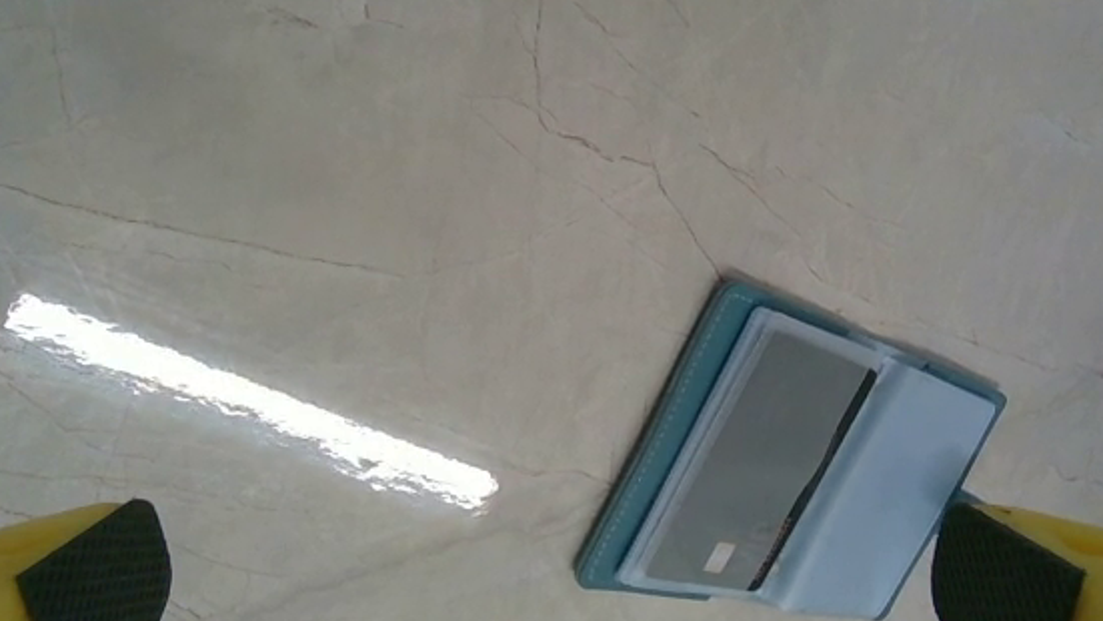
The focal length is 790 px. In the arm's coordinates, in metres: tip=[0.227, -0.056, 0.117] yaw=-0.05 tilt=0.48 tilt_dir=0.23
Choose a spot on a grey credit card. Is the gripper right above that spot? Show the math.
Grey credit card: at (739, 505)
Spot straight below the gripper: (346, 274)
Error right in the picture ≈ 0.113 m
Error up in the picture ≈ -0.094 m
Picture right, in the arm's axes = (cos(yaw), sin(yaw)) = (cos(-0.05), sin(-0.05)) = (0.999, -0.050)
Picture up, in the arm's axes = (-sin(yaw), cos(yaw)) = (0.050, 0.999)
Move = error right · picture right + error up · picture up = 0.113 · (0.999, -0.050) + (-0.094) · (0.050, 0.999) = (0.108, -0.100) m
New position = tip + move = (0.227, -0.056) + (0.108, -0.100) = (0.335, -0.156) m
Distance to move = √(0.108² + (-0.100)²) = 0.147 m
Lined up (within 0.02 m)? 0.147 ≥ 0.02, so no
